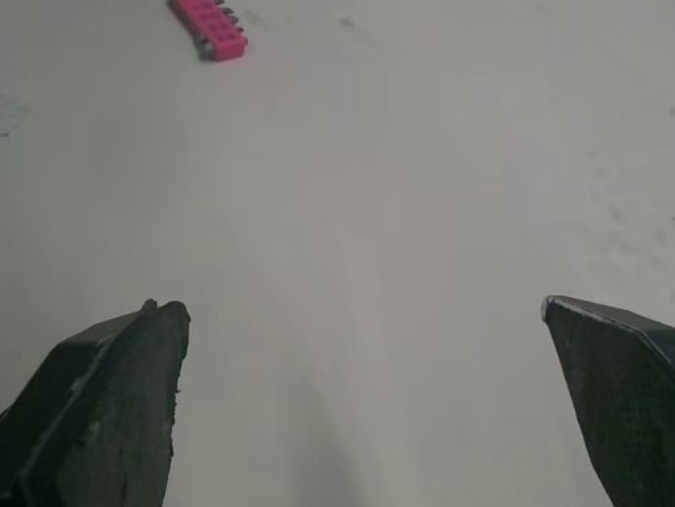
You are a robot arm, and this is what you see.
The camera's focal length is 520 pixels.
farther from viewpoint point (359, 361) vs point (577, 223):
point (577, 223)
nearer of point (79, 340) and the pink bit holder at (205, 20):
point (79, 340)
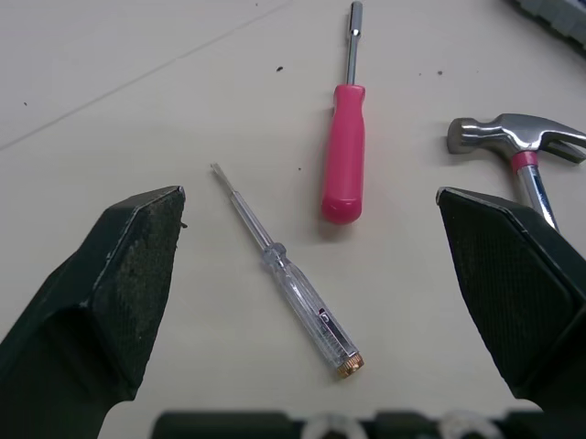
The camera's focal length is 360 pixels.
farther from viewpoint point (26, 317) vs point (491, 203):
point (491, 203)
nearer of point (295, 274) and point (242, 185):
point (295, 274)
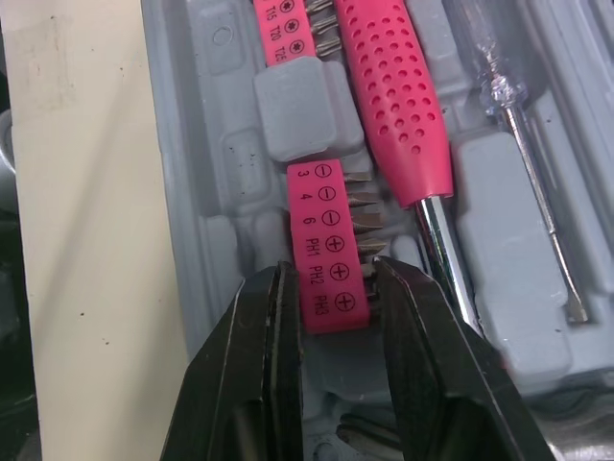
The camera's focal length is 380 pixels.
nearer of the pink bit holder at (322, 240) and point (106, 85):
the pink bit holder at (322, 240)
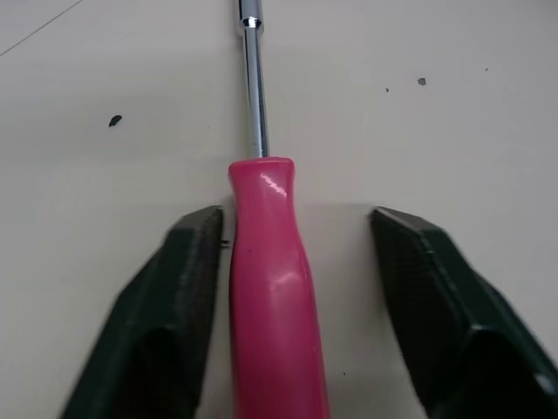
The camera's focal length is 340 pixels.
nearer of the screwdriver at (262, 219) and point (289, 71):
the screwdriver at (262, 219)
